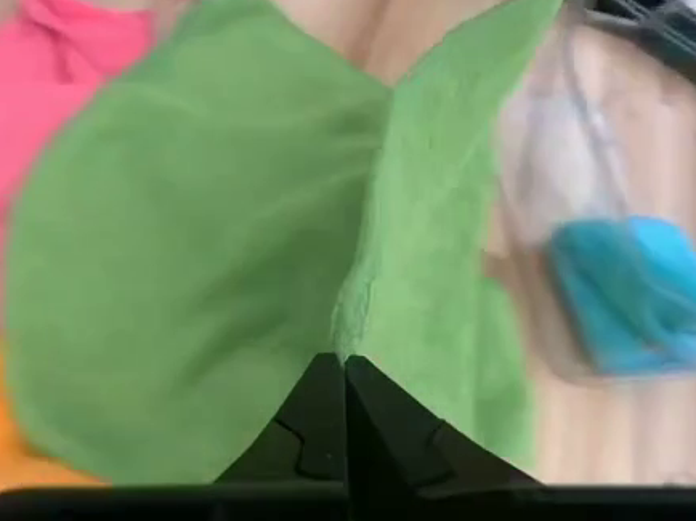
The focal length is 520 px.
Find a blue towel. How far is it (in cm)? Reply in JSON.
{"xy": [645, 300], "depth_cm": 30.2}
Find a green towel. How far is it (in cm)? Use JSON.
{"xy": [185, 225], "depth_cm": 25.4}
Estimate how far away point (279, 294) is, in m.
0.270
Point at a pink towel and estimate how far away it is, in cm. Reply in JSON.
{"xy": [18, 84], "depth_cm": 25.0}
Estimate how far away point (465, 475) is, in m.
0.060
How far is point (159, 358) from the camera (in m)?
0.233
